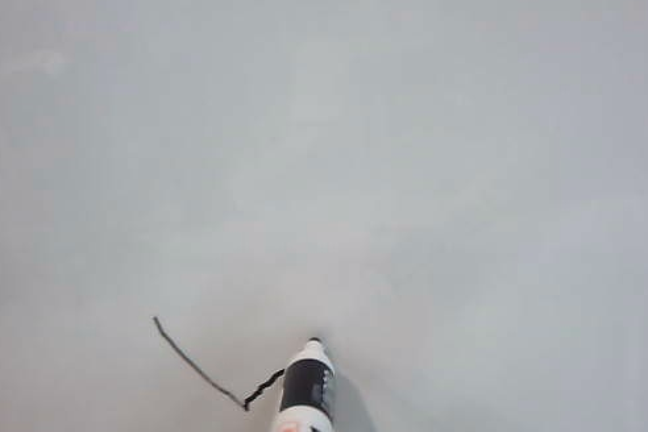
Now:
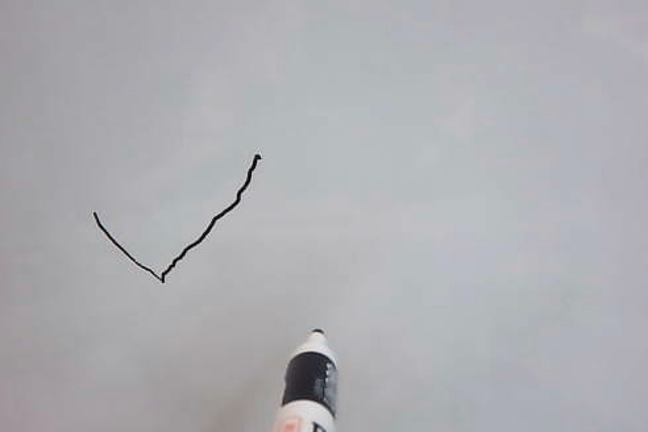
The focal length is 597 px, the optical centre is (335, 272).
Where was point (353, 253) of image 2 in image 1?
[532, 415]
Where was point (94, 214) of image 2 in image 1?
[154, 319]
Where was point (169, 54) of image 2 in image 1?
[238, 117]
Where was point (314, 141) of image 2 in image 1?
[470, 251]
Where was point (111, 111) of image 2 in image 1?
[165, 194]
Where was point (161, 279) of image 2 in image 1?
[244, 407]
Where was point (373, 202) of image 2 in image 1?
[572, 347]
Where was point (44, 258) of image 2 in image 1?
[102, 365]
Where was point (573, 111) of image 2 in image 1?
out of view
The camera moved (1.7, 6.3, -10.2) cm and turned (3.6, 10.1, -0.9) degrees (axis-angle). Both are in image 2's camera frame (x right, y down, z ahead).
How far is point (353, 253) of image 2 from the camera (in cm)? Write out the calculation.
In image 1: (532, 415)
Lens distortion: small
Without the rotation = (532, 415) rotated by (-3.6, -10.1, 0.9) degrees = (420, 451)
Shift in y = 451 - 253 = 198 px
Pixels from centre = 451 - 272 = 179 px
Depth = (focal length * move down - pixels from centre * move ahead) / shift = (597 * 6.3 - 179 * (-10.2)) / 198 = (3761.1 - (-1825.8)) / 198 = 5586.9 / 198 = 28.2 cm
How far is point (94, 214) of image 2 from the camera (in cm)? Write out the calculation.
In image 1: (154, 319)
Lens distortion: small
Without the rotation = (154, 319) rotated by (-3.6, -10.1, 0.9) degrees = (28, 358)
Shift in y = 358 - 214 = 144 px
Pixels from centre = 358 - 272 = 86 px
Depth = (focal length * move down - pixels from centre * move ahead) / shift = (597 * 6.3 - 86 * (-10.2)) / 144 = (3761.1 - (-877.2)) / 144 = 4638.3 / 144 = 32.2 cm
